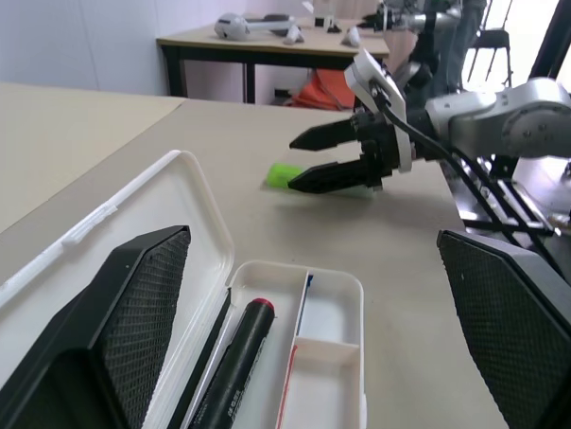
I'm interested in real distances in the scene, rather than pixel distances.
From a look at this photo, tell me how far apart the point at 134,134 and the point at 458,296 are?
0.521 metres

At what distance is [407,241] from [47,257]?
0.269 metres

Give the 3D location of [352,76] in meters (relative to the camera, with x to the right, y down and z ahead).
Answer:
(0.055, -0.115, 0.309)

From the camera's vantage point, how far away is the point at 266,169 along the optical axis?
436 mm

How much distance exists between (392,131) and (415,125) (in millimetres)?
37

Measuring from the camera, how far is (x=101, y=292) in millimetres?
65

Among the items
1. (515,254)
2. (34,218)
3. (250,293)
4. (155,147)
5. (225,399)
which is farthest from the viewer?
(155,147)

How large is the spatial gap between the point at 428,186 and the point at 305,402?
0.297 m

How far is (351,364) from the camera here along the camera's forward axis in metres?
0.212

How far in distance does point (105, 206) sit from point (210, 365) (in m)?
0.108

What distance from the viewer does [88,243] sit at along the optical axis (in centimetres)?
16.0

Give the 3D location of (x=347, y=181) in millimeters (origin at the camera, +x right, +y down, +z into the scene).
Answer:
(61, -33, 368)

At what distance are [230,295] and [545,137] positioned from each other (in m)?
0.299

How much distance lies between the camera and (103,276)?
69 millimetres

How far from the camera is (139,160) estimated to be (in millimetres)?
452

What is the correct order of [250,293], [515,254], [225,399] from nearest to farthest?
[515,254]
[225,399]
[250,293]

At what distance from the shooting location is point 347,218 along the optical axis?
0.353 m

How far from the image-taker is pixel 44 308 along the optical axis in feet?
0.461

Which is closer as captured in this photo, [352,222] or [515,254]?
[515,254]

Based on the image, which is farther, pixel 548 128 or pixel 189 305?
pixel 548 128

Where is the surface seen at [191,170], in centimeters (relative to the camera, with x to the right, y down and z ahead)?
(-6.1, -2.8, 24.4)

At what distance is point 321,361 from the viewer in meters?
0.215

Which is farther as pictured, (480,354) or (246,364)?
(246,364)
